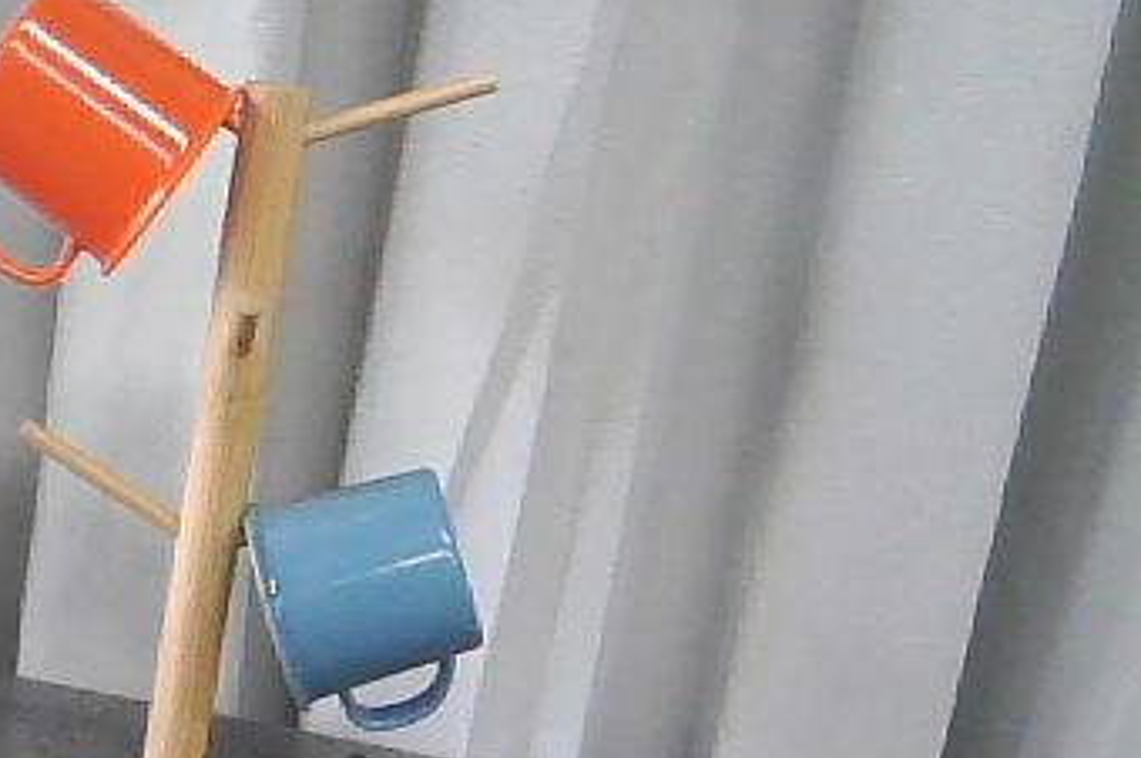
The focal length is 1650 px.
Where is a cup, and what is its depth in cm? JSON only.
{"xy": [364, 591], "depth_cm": 54.5}
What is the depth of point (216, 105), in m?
0.503
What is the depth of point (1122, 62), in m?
0.641
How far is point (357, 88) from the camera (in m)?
0.687
